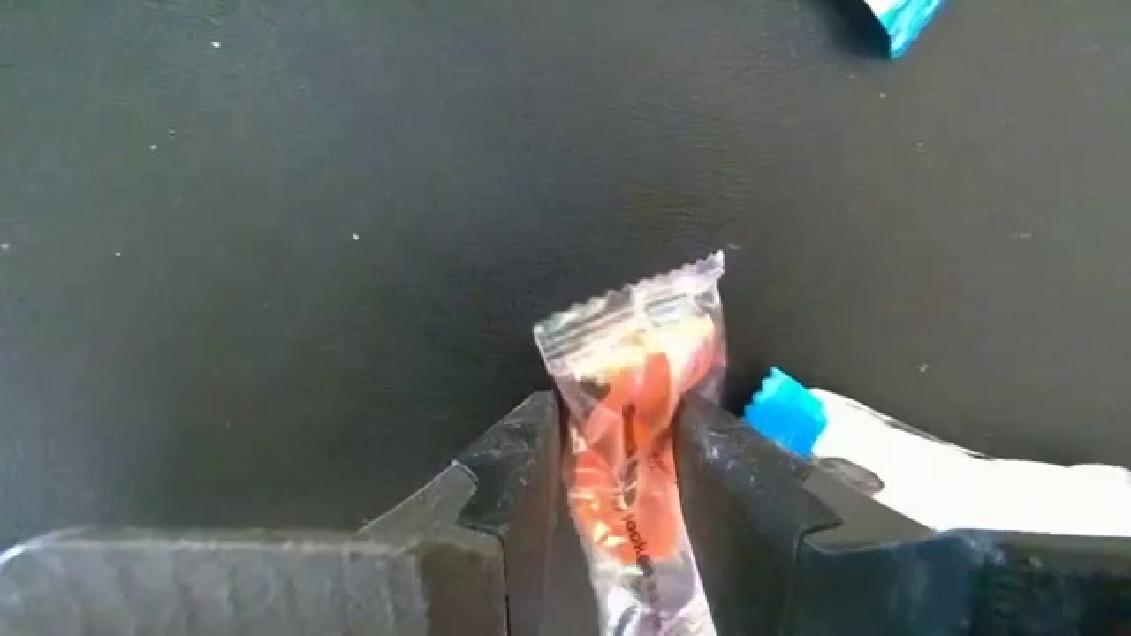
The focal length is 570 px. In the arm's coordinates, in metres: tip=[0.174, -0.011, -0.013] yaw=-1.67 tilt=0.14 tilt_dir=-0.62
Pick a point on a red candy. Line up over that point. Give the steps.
Red candy: pixel (631, 416)
Spot straight below the gripper: (622, 422)
Offset right in the picture ≈ 0.000 m
Offset up in the picture ≈ 0.005 m
Picture right, in the arm's axes = (cos(yaw), sin(yaw)) = (cos(-1.67), sin(-1.67)) = (-0.099, -0.995)
Picture up, in the arm's axes = (-sin(yaw), cos(yaw)) = (0.995, -0.099)
Move = offset right × picture right + offset up × picture up = 0.000 × (-0.099, -0.995) + 0.005 × (0.995, -0.099) = (0.005, 0.000) m
Goal = tip + move = (0.174, -0.011) + (0.005, 0.000) = (0.179, -0.011) m
Distance to move = √(0.005² + 0.000²) = 0.005 m
Lined up before moving (within 0.02 m)? 0.005 < 0.02, so yes
